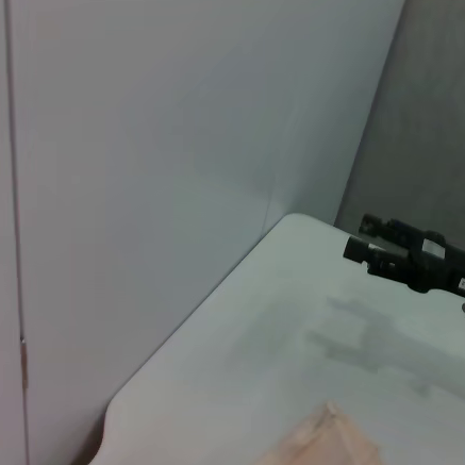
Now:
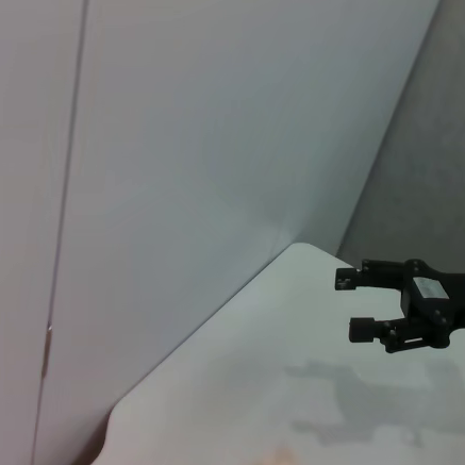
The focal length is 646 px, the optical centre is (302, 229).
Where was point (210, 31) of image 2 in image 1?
[159, 16]
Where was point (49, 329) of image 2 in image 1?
[23, 342]
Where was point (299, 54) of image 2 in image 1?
[267, 25]
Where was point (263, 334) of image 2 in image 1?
[259, 313]
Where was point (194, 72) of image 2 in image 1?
[147, 62]
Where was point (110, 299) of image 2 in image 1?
[87, 301]
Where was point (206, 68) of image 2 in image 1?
[161, 55]
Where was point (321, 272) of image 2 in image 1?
[317, 243]
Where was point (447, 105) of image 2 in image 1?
[438, 56]
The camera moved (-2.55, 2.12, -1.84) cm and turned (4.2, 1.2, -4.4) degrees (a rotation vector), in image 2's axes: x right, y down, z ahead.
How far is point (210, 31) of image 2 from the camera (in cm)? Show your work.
Same point in image 1: (159, 16)
Lens distortion: small
Corrected for the turn = (159, 16) rotated by (-4.2, -1.2, 4.4) degrees = (163, 56)
Parallax in x = 163 - 210 = -47 px
Pixels from centre = 163 - 302 = -139 px
Depth = (focal length × move right - pixels from centre × move ahead) / parallax = (646 × (-2.55) - (-139) × (-1.84)) / (-47) = (-1647.3 - 255.76) / (-47) = -1903.06 / (-47) = 40.5 cm
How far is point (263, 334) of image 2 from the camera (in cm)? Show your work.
Same point in image 1: (259, 313)
Lens distortion: small
Corrected for the turn = (259, 313) rotated by (-4.2, -1.2, 4.4) degrees = (237, 358)
Parallax in x = 237 - 263 = -26 px
Pixels from centre = 237 - 302 = -65 px
Depth = (focal length × move right - pixels from centre × move ahead) / parallax = (646 × (-2.55) - (-65) × (-1.84)) / (-26) = (-1647.3 - 119.6) / (-26) = -1766.9 / (-26) = 68.0 cm
